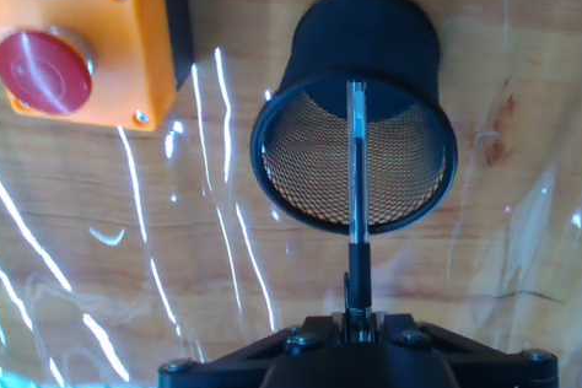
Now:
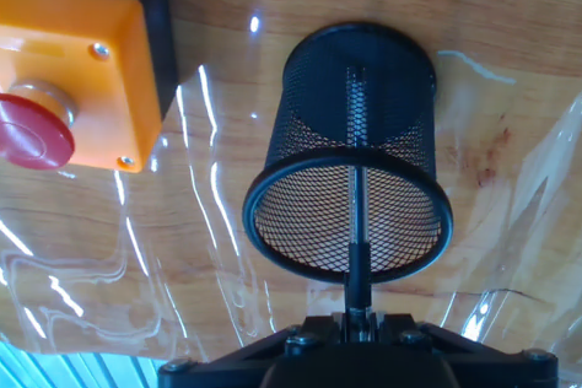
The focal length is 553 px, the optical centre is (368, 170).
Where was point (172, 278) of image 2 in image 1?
[186, 288]
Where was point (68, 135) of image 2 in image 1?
[86, 75]
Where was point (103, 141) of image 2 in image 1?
[120, 97]
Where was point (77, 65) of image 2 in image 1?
[98, 9]
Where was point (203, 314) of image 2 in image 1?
[216, 333]
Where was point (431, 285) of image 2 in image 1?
[446, 288]
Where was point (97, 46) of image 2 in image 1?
out of view
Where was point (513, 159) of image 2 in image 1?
[521, 130]
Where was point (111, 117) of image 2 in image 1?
[127, 68]
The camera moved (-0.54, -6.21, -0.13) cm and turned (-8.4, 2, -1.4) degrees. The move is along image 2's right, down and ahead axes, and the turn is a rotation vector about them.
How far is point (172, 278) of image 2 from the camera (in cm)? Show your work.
Same point in image 1: (186, 288)
Lens distortion: small
Corrected for the turn = (186, 288) rotated by (8.4, -2, 1.4) degrees = (166, 201)
Disparity in y = 201 − 278 = -77 px
Pixels from centre = 201 − 170 = 31 px
Depth = (focal length × move down − pixels from centre × move ahead) ÷ disparity = (553 × (-6.21) − 31 × (-0.13)) ÷ (-77) = (-3434.13 − (-4.03)) ÷ (-77) = -3430.1 ÷ (-77) = 44.5 cm
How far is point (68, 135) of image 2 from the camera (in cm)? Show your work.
Same point in image 1: (86, 75)
Lens distortion: small
Corrected for the turn = (86, 75) rotated by (8.4, -2, 1.4) degrees = (53, -22)
Disparity in y = -22 − 135 = -157 px
Pixels from centre = -22 − 170 = -192 px
Depth = (focal length × move down − pixels from centre × move ahead) ÷ disparity = (553 × (-6.21) − (-192) × (-0.13)) ÷ (-157) = (-3434.13 − 24.96) ÷ (-157) = -3459.09 ÷ (-157) = 22.0 cm
